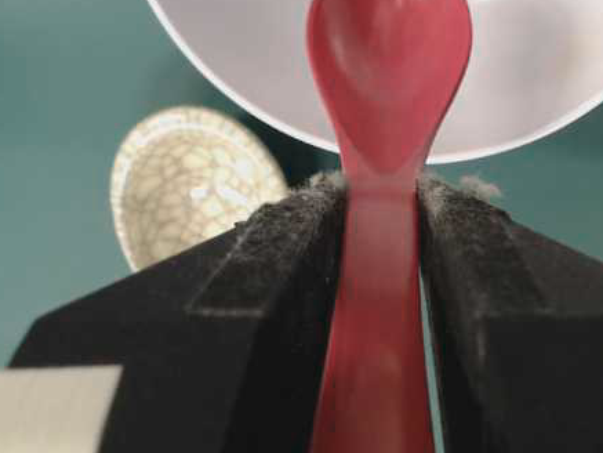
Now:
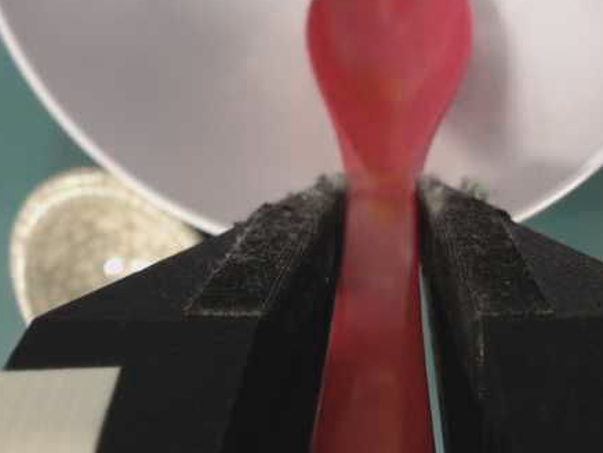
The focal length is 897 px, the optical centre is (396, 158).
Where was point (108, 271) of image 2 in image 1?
[193, 200]
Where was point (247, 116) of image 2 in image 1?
hidden
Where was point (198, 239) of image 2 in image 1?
[274, 173]
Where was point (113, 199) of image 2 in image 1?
[204, 134]
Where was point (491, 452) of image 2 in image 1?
on the gripper
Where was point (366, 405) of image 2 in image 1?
moved
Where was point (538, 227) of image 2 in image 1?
[570, 170]
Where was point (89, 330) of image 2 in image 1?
on the gripper
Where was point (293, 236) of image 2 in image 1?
on the gripper
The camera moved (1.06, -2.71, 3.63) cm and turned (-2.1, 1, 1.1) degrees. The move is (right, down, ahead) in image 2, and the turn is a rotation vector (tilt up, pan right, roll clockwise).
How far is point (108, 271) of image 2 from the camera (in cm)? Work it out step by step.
Same point in image 1: (193, 200)
Lens distortion: small
Corrected for the turn = (193, 200) rotated by (2.1, -1, -1.1) degrees = (177, 171)
Disparity in y = 171 - 271 = -100 px
Pixels from centre = 171 - 158 = 13 px
Depth = (focal length · move down - pixels from centre · move ahead) / disparity = (897 · (-2.71) - 13 · 3.63) / (-100) = (-2430.87 - 47.19) / (-100) = -2478.06 / (-100) = 24.8 cm
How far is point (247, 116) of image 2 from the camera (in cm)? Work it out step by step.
Same point in image 1: hidden, so can't triangulate
Depth by eye ≈ 21.2 cm
